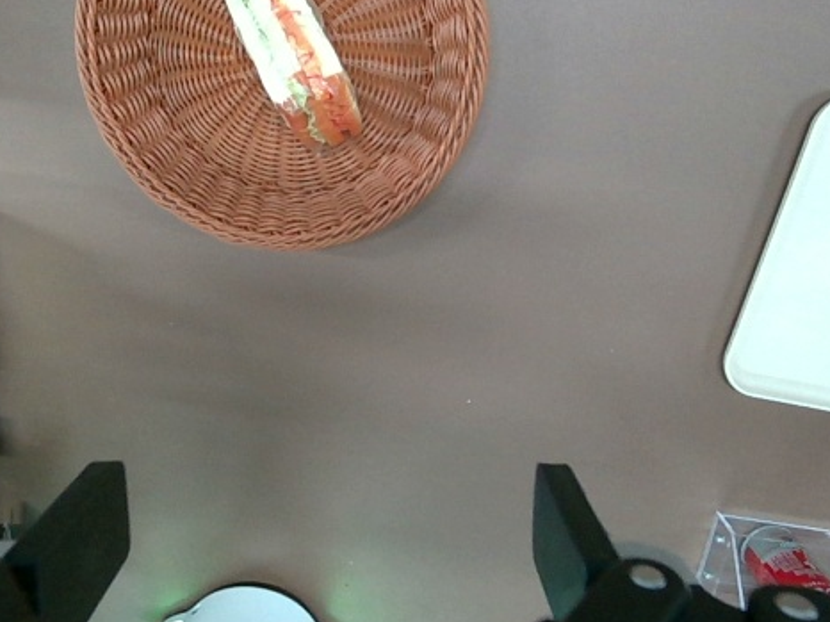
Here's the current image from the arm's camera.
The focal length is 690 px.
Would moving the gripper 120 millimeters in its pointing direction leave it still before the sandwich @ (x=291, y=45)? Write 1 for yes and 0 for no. 1
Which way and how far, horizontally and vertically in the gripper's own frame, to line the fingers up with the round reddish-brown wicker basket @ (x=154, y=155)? You'd move 17 centimeters left and 6 centimeters up.
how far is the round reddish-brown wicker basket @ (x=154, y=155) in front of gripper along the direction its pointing Something like 38 centimeters.
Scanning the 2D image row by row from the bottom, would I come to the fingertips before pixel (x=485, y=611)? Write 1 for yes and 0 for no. 0.
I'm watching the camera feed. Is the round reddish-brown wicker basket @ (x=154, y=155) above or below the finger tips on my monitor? The round reddish-brown wicker basket @ (x=154, y=155) appears above the finger tips in the shot.
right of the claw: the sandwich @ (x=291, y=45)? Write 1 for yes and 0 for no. 0
